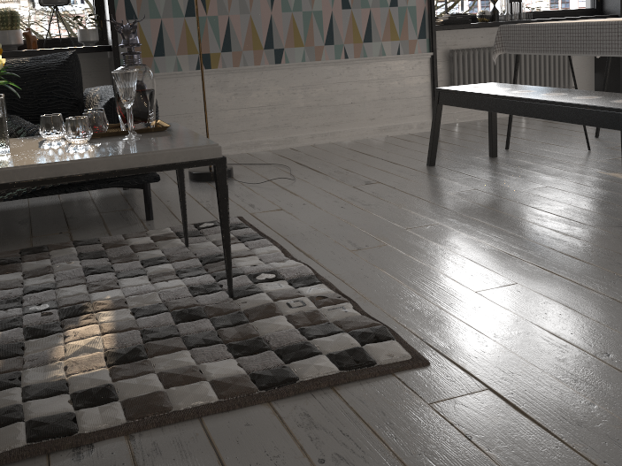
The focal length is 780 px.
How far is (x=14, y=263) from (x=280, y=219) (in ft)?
3.61

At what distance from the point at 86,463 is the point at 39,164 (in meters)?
0.91

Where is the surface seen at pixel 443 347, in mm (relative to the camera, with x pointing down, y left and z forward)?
(296, -345, 2057)

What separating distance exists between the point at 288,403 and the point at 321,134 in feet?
12.9

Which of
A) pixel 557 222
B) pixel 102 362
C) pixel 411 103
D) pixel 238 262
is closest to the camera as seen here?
pixel 102 362

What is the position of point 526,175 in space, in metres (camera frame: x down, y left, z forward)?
(-0.30, -1.14, 4.08)

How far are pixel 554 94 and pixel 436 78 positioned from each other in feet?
7.29

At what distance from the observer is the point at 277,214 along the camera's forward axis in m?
3.62

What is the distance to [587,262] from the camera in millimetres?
2644

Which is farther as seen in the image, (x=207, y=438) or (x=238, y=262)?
(x=238, y=262)

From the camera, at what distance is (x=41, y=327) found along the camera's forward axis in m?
2.36

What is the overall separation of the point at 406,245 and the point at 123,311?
1097mm

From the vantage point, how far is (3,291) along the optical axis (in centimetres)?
273

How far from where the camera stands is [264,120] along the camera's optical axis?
5.45 metres

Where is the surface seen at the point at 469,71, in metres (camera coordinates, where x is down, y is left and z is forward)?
(-1.30, -1.28, 6.16)

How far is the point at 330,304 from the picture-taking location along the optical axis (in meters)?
2.35

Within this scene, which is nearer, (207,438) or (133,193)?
(207,438)

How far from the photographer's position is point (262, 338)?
2.15 m

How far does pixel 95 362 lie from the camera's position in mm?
2080

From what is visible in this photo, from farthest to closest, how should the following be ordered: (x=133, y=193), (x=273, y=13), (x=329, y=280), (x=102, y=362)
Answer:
(x=273, y=13) → (x=133, y=193) → (x=329, y=280) → (x=102, y=362)

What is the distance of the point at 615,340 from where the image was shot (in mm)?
2024

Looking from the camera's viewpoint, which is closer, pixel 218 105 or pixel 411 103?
pixel 218 105

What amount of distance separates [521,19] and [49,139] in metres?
4.44
